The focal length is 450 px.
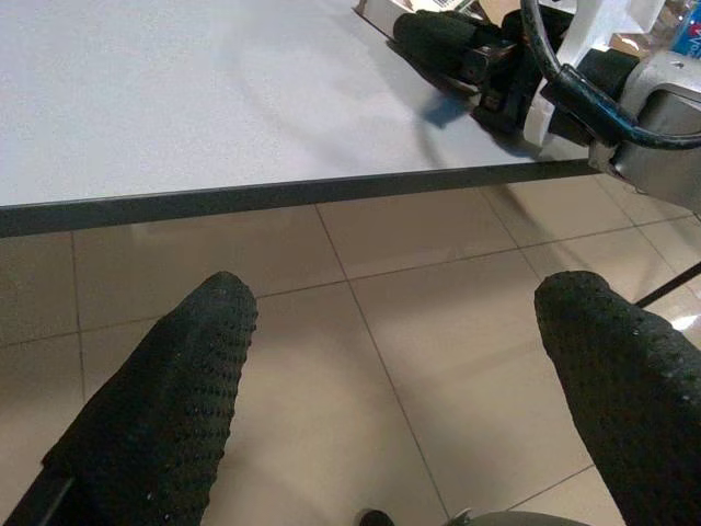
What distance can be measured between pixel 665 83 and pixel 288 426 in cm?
75.7

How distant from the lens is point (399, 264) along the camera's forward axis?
3.460 feet

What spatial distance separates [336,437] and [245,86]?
0.73 m

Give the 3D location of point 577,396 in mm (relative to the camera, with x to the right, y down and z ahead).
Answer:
(42, 24, 82)

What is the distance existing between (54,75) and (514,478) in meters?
0.94

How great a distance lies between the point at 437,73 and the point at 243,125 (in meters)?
0.13

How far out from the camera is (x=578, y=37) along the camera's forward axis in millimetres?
221

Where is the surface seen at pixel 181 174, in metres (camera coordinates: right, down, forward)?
(-0.065, -0.034, 0.169)

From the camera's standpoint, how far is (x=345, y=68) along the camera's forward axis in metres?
0.24

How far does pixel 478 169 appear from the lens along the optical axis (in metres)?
0.23

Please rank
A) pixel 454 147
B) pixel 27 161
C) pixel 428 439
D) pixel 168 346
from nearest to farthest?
pixel 168 346
pixel 27 161
pixel 454 147
pixel 428 439

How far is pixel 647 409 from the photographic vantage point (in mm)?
64

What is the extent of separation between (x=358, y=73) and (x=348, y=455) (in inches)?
28.58

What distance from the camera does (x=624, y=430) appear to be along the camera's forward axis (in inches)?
2.67

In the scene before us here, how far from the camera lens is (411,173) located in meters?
0.21

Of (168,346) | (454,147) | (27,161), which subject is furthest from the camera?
(454,147)

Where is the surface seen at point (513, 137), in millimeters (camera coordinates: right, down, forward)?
(90, -71, 250)

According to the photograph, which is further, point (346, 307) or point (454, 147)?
point (346, 307)

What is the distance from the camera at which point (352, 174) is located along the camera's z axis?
19.8 centimetres

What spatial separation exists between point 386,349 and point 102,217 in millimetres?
816

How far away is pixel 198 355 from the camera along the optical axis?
0.234ft

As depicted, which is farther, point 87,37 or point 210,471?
point 87,37

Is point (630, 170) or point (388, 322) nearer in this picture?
point (630, 170)
